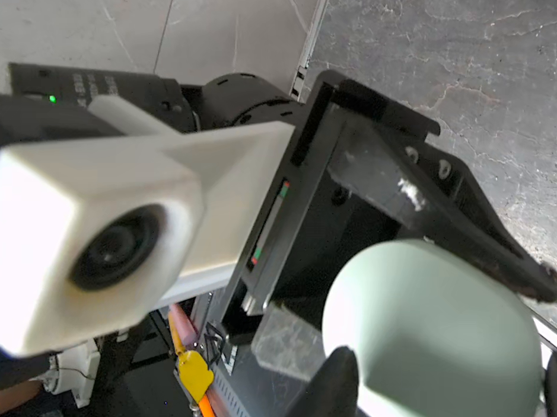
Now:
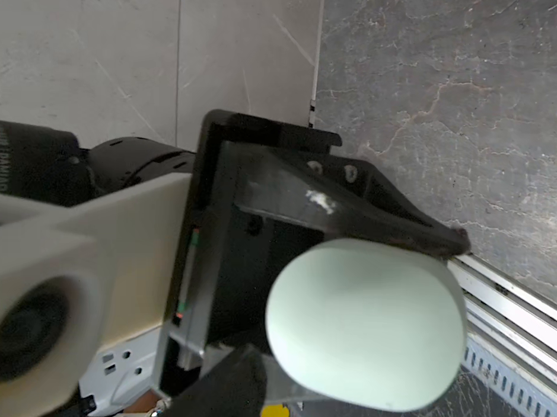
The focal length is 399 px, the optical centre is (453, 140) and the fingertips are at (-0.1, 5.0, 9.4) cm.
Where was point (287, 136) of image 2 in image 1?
[391, 113]
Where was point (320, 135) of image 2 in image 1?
[421, 120]
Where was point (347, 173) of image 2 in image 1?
[441, 168]
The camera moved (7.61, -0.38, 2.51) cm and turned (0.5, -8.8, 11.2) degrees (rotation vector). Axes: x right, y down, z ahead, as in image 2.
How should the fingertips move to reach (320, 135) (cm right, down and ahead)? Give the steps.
In image 1: (421, 120)
Lens distortion: small
Corrected for the turn = (421, 120) rotated by (-0.5, 8.8, -11.2) degrees = (479, 124)
Parallax in x = 479 − 320 = 159 px
Pixels from centre = 479 − 453 = 26 px
Depth = (focal length × move right − pixels from centre × move ahead) ÷ parallax = (399 × 7.61 − 26 × 2.51) ÷ 159 = (3036.39 − 65.26) ÷ 159 = 2971.13 ÷ 159 = 18.7 cm
Right of the camera = (x − centre x) × depth ÷ focal length = (320 − 453) × 18.7 ÷ 399 = -6.2 cm
Down from the camera = (y − centre y) × depth ÷ focal length = (135 − 140) × 18.7 ÷ 399 = -0.2 cm
From the fingertips = (right, down, depth) − fingertips = (-6.2, -0.2, 18.7) − (-0.1, 5.0, 9.4) = (-6.1, -5.2, 9.3) cm
Is that point where the fingertips would close? no
